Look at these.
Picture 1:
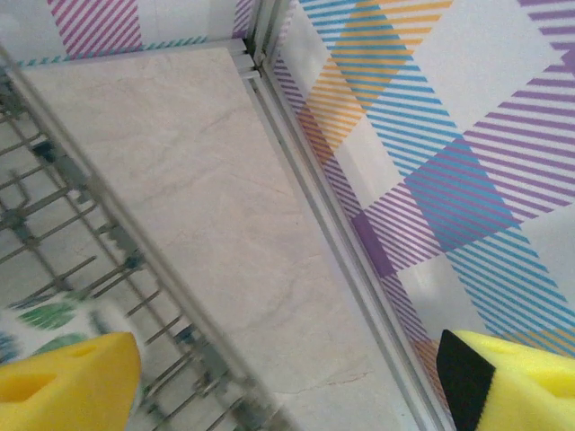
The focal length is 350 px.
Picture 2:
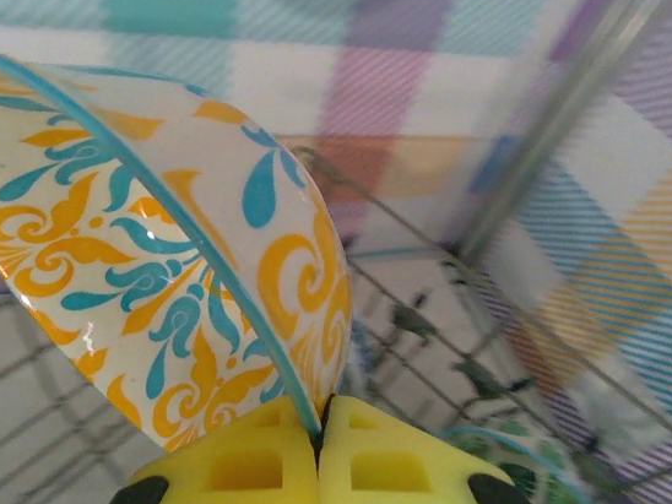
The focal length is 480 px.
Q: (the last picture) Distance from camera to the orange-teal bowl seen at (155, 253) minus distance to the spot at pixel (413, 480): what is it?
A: 8.2 cm
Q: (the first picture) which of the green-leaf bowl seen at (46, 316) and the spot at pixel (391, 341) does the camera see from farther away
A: the spot at pixel (391, 341)
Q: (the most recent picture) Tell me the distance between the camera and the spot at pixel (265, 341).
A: 7.0 cm
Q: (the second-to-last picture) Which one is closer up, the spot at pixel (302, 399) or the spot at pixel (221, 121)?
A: the spot at pixel (302, 399)
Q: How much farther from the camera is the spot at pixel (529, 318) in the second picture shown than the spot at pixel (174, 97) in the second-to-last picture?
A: 16.9 cm
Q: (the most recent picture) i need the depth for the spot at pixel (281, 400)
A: 8.8 cm
